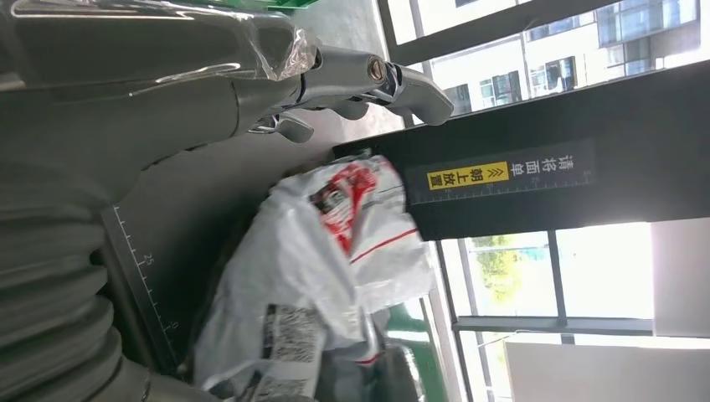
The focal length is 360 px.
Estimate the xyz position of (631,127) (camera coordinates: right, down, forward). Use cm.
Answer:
(27.1, -6.9, 35.0)

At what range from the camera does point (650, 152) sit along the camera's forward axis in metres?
0.348

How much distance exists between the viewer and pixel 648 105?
13.43 inches

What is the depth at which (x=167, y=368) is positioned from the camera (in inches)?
9.52

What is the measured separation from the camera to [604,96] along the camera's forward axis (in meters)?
0.355

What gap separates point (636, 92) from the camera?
343 mm

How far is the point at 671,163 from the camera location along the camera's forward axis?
34.3 centimetres

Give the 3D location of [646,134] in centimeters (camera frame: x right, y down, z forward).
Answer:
(28.2, -6.2, 34.6)

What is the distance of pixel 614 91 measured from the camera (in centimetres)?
35.1

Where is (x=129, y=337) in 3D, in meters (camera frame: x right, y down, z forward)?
(-0.145, 0.089, 0.229)

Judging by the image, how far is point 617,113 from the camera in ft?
1.158

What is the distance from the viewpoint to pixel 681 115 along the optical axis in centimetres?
33.2
